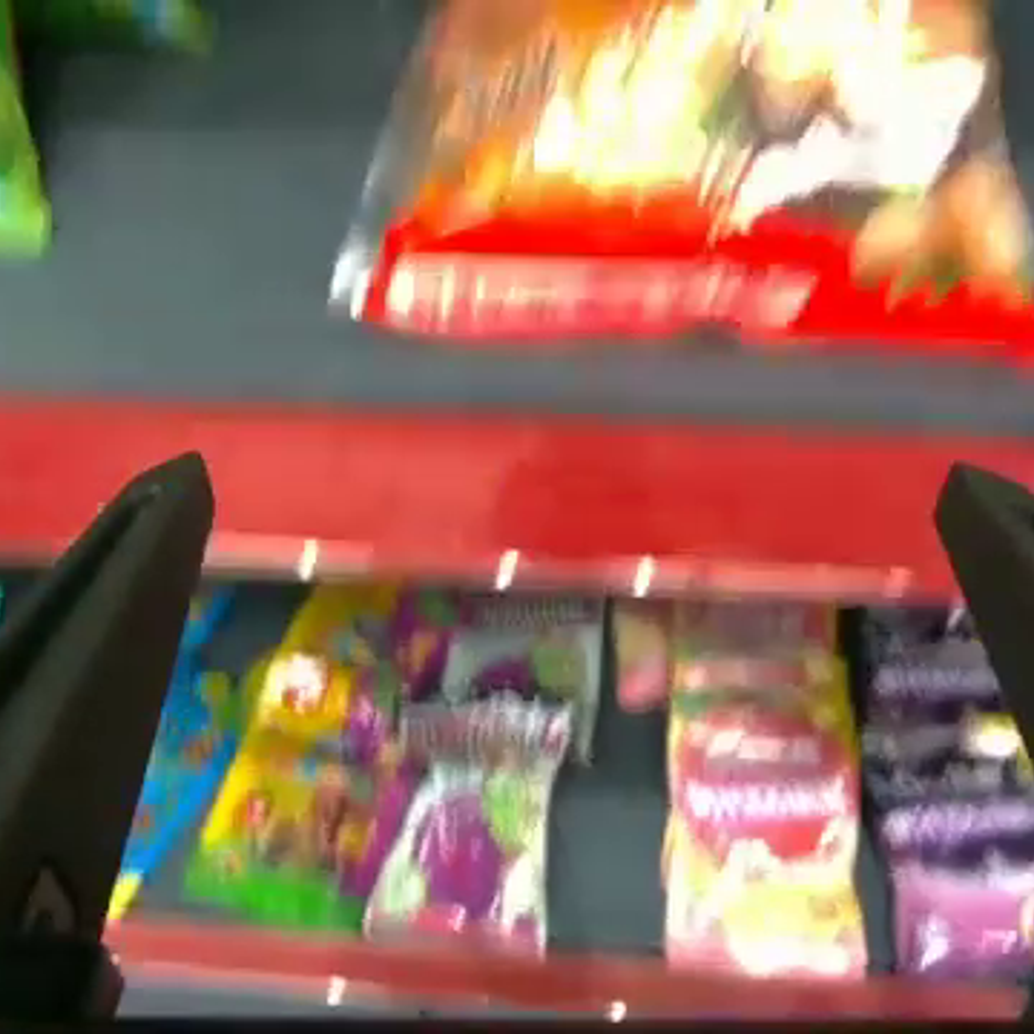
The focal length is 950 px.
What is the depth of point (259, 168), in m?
0.297
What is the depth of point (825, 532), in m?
0.214
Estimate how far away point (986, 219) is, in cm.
21.0
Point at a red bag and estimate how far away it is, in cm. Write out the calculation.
Pixel: (699, 173)
Edges: (376, 156), (1016, 181)
Apparent size = sqrt((1016 - 376)**2 + (181 - 156)**2) = 640 px
True size ~ 15.7 cm
Depth = focal length * true size / apparent size = 950 * 15.7 / 640 = 23.3 cm
